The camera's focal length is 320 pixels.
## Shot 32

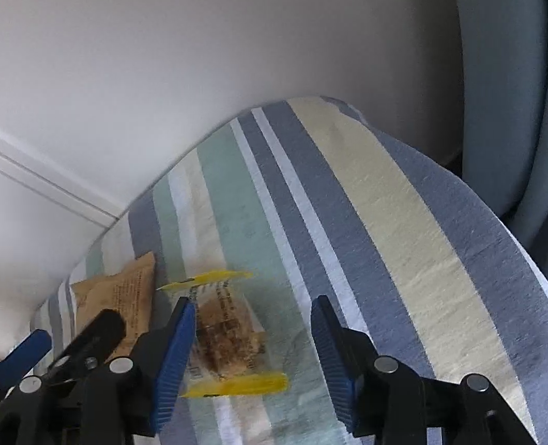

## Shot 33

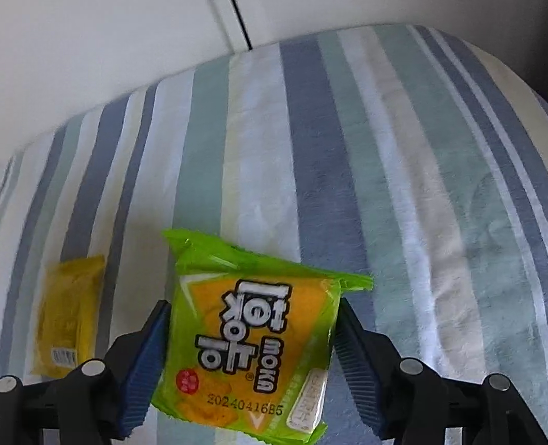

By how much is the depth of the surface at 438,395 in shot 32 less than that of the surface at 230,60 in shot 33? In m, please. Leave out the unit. 0.171
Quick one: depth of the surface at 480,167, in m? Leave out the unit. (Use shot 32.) 0.251
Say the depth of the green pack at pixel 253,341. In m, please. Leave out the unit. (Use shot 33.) 0.095
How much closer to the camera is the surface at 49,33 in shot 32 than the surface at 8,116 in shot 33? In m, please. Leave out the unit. 0.097
